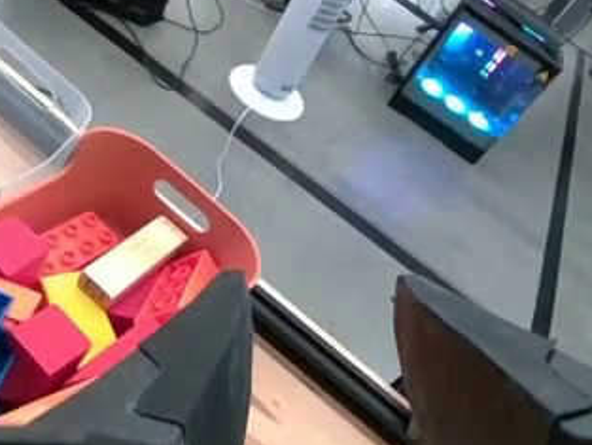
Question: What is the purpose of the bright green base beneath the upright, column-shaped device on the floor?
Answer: The base of the upright device is white, not bright green.

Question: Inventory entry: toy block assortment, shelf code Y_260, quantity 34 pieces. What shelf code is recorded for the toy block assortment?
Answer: The recorded shelf code is Y_260.

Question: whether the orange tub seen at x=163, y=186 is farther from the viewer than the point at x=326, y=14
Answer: No.

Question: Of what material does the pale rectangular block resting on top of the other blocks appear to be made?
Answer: Wood

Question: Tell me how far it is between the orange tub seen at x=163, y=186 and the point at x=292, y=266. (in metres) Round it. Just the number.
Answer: 1.5

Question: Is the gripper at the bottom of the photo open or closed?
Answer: The gripper is open.

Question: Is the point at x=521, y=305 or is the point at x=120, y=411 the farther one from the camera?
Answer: point at x=521, y=305

